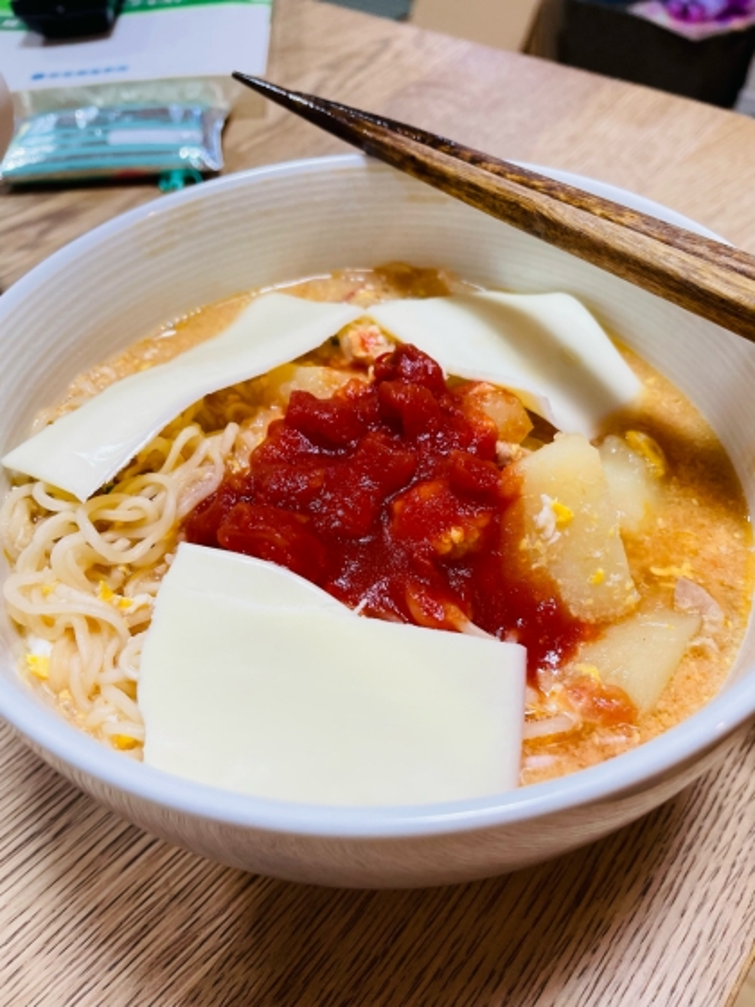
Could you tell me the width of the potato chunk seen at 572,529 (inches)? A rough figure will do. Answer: 1 in.
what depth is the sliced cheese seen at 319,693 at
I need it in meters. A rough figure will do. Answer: 0.28 m.
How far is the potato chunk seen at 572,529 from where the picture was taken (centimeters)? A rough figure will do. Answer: 31 cm.
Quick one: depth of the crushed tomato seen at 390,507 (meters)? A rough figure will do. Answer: 0.32 m.
